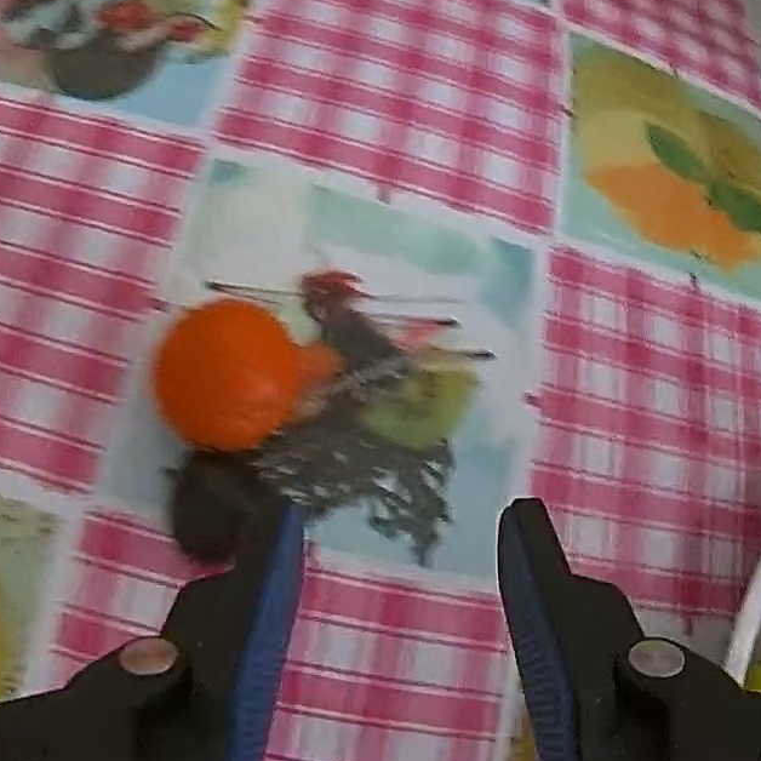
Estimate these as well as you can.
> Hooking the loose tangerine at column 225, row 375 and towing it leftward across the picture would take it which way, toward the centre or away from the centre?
away from the centre
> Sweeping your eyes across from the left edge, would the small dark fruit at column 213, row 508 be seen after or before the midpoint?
before
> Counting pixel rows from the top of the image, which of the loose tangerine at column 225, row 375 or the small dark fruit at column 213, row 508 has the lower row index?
the loose tangerine
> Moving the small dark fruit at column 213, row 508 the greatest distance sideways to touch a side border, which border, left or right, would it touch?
right
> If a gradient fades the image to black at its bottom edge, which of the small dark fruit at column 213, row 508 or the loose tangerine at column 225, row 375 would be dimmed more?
the small dark fruit
